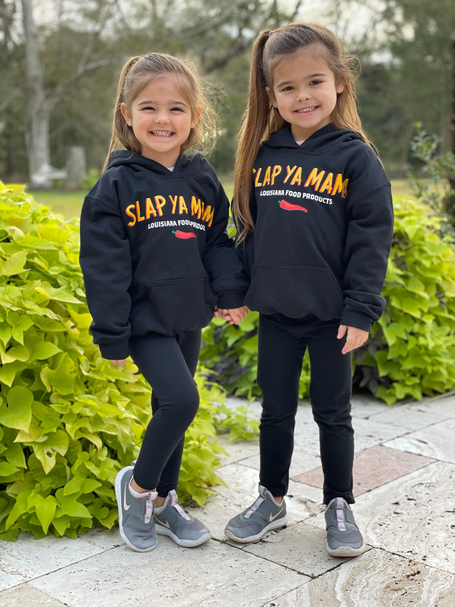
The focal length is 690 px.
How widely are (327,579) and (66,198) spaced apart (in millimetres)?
18178

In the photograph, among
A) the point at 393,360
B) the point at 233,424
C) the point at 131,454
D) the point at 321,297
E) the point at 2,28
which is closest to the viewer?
the point at 321,297

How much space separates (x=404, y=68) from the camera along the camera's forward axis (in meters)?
39.0

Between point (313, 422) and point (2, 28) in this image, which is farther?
point (2, 28)

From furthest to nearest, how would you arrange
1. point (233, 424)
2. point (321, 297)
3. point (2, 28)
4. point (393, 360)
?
point (2, 28), point (393, 360), point (233, 424), point (321, 297)

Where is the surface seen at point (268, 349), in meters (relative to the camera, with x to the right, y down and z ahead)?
(0.15, 0.17, 2.48)

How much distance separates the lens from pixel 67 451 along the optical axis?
263cm

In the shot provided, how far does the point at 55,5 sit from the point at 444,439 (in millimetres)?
25086

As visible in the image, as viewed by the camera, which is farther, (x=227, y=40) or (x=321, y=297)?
(x=227, y=40)

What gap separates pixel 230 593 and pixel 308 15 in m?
26.3

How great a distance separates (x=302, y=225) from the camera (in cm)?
228

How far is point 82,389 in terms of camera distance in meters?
2.69

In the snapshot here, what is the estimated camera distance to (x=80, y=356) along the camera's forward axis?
273cm

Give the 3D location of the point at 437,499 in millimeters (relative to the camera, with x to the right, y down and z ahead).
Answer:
(868, 812, 2855)

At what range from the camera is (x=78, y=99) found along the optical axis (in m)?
29.3

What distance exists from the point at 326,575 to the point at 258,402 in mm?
2183

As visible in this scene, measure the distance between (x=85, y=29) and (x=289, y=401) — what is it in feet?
86.6

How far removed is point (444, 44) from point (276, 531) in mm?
41388

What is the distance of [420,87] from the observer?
39000mm

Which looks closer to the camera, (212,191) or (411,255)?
(212,191)

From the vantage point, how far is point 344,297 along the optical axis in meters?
2.30

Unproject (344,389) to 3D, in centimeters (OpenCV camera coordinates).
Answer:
(41, 30, 240)

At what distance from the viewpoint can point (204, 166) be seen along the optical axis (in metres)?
2.50
